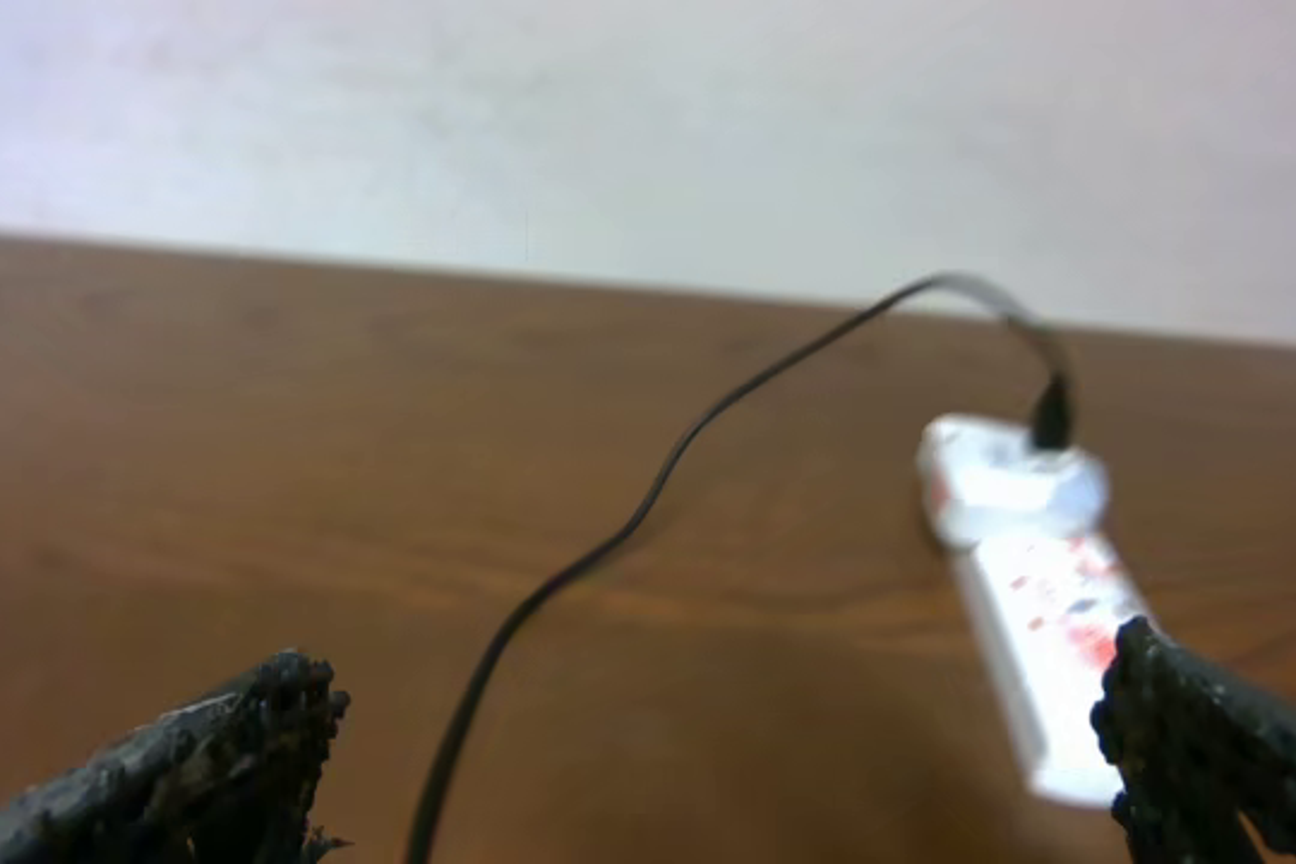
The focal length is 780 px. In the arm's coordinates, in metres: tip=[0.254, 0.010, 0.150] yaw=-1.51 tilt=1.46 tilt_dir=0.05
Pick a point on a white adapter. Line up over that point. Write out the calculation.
White adapter: at (1014, 495)
Spot straight below the gripper: below the image
Offset right in the image ≈ 0.139 m
Offset up in the image ≈ 0.202 m
Image right, in the arm's axes = (cos(yaw), sin(yaw)) = (cos(-1.51), sin(-1.51)) = (0.061, -0.998)
Image up, in the arm's axes = (-sin(yaw), cos(yaw)) = (0.998, 0.061)
Move = offset right × image right + offset up × image up = 0.139 × (0.061, -0.998) + 0.202 × (0.998, 0.061) = (0.210, -0.126) m
Goal = tip + move = (0.254, 0.010) + (0.210, -0.126) = (0.464, -0.116) m
Length of the move = √(0.210² + (-0.126)²) = 0.245 m
Lined up before the move (within 0.02 m)? 0.245 ≥ 0.02, so no
